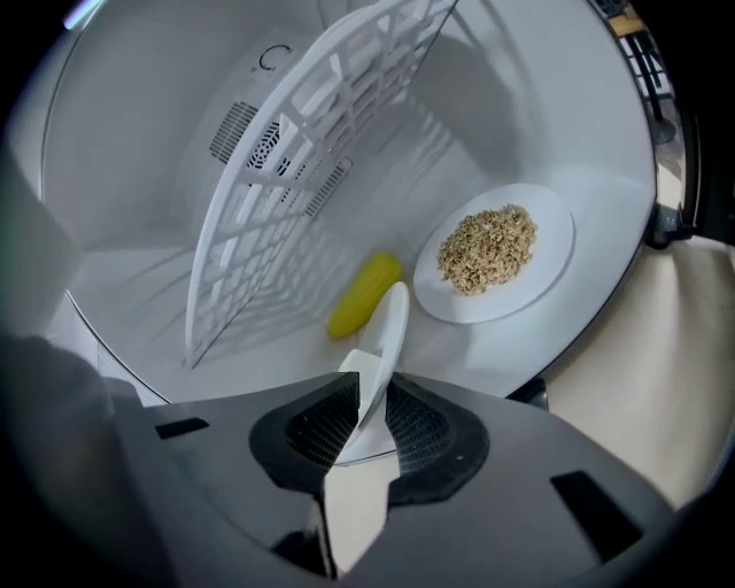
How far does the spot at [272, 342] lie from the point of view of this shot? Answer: 0.202 m
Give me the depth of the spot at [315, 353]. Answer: 0.240 m
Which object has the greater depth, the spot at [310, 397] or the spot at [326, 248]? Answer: the spot at [326, 248]
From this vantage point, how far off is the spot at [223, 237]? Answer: 0.075 m
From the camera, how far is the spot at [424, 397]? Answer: 0.070 m
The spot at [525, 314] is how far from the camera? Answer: 0.086 m
